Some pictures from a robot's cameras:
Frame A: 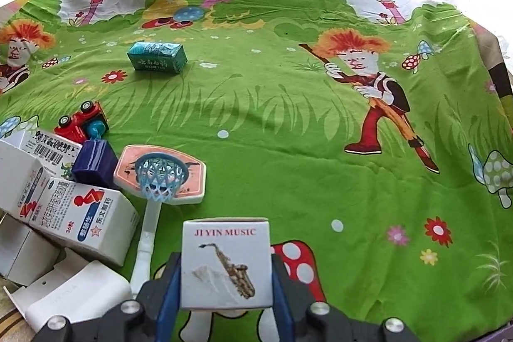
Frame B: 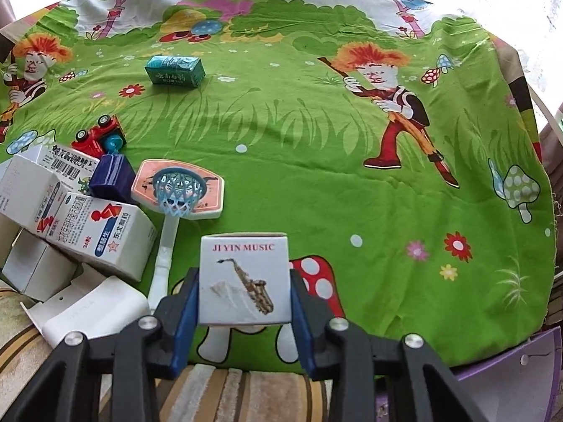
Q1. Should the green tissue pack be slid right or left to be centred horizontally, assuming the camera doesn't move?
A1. right

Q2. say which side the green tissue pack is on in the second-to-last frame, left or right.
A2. left

